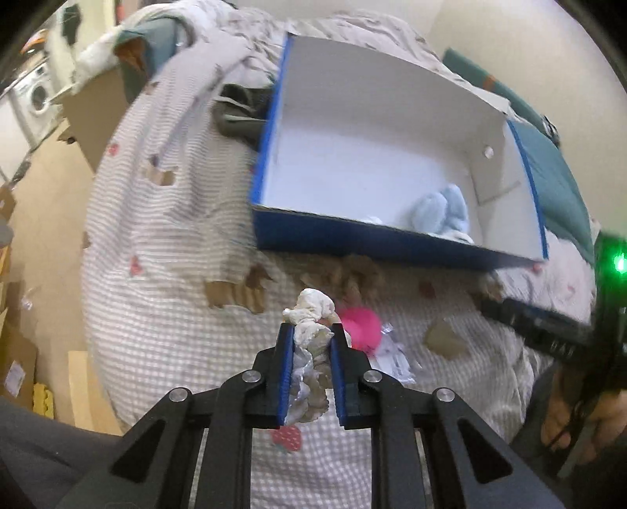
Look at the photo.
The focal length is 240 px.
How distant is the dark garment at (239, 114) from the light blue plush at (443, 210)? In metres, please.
0.321 metres or so.

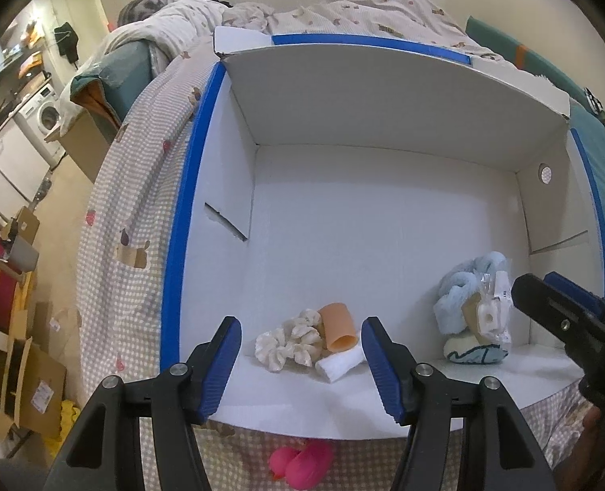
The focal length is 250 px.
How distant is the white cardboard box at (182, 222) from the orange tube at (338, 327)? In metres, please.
0.127 metres or so.

